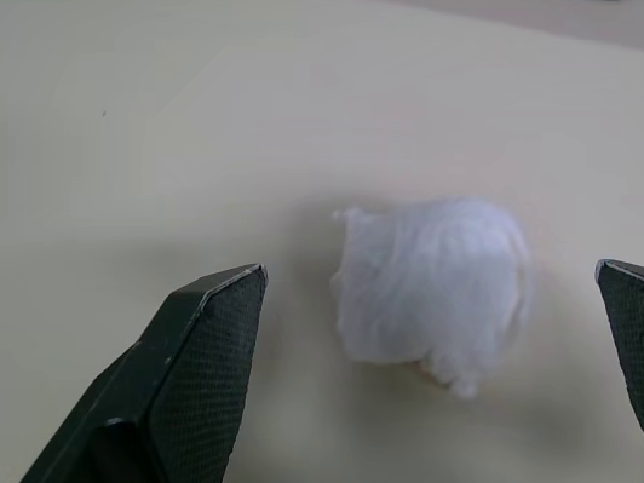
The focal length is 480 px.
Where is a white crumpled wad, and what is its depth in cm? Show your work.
Position in the image: (433, 292)
Edge pixels: (335, 298), (527, 298)
Size in the image = 527 - 335 = 192 px
Real size ≈ 4.7 cm
Distance from the camera = focal length * real size / size in the image = 480 * 4.7 / 192 = 11.8 cm
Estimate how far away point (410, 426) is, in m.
0.10
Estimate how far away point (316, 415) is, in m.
0.10
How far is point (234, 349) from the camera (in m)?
0.08
